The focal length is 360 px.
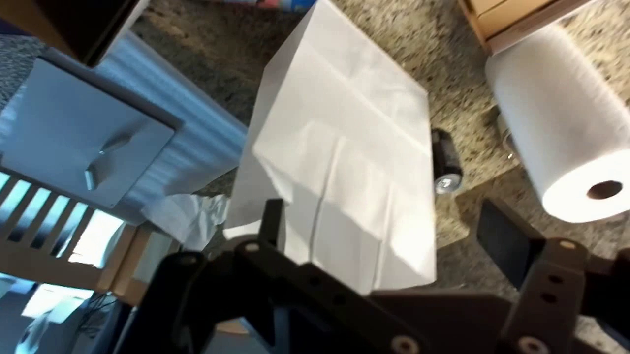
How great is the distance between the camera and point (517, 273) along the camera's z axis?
13.3 cm

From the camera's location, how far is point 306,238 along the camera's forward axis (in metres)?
0.263

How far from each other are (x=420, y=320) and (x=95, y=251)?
1.078 m

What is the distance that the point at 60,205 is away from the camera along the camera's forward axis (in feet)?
3.087

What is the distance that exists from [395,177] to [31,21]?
0.370m

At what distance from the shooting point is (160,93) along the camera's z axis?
523 millimetres

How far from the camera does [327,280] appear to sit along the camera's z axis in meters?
0.092

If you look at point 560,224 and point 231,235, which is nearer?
point 231,235

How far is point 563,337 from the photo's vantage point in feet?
0.234

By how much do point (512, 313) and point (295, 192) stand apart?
207 millimetres

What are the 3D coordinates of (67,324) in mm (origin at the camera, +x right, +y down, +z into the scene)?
(-1947, 1142, 2810)

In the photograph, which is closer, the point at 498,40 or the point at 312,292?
the point at 312,292

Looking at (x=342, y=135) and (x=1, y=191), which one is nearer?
(x=342, y=135)

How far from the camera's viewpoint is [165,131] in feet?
1.902

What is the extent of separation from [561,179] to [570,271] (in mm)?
407

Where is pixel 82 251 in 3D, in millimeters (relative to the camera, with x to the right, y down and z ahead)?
(-608, 192, 937)

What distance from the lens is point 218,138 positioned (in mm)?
595

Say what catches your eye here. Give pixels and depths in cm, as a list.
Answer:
- dark can [445, 162]: 68.0 cm
